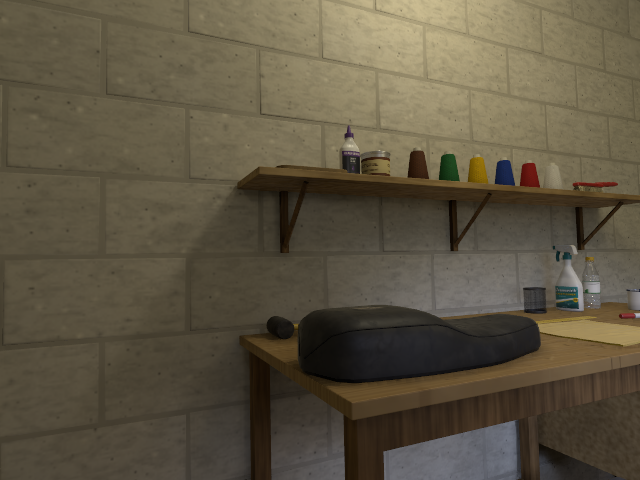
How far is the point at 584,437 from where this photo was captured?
153.6cm

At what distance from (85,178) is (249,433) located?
2.889ft

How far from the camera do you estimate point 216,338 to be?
128.6cm

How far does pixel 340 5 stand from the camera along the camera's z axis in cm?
153.2

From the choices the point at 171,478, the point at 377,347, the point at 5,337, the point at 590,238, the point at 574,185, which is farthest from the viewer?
the point at 590,238

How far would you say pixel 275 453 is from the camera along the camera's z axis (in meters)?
1.339

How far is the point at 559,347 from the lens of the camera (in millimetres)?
1031

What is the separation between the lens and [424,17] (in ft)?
5.538

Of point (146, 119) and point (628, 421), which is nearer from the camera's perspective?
point (146, 119)

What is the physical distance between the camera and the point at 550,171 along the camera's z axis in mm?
1730

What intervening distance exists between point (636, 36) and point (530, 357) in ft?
7.417

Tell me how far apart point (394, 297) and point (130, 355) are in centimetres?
88.3

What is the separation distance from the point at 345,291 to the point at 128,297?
682mm

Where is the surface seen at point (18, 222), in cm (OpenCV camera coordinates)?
(-77.3, -4.5, 109.8)

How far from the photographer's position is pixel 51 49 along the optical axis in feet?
3.772

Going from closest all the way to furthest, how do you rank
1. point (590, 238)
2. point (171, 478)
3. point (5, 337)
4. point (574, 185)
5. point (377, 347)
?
1. point (377, 347)
2. point (5, 337)
3. point (171, 478)
4. point (574, 185)
5. point (590, 238)

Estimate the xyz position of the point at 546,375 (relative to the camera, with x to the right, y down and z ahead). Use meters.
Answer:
(0.442, 0.264, 0.836)

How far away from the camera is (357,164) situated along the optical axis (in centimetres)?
133.6

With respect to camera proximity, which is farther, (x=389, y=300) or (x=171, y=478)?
(x=389, y=300)

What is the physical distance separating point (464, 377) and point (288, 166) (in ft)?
2.253

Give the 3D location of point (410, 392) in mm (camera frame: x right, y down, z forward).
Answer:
(149, 251, 705)

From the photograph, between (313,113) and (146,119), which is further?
(313,113)

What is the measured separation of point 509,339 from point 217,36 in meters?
1.194
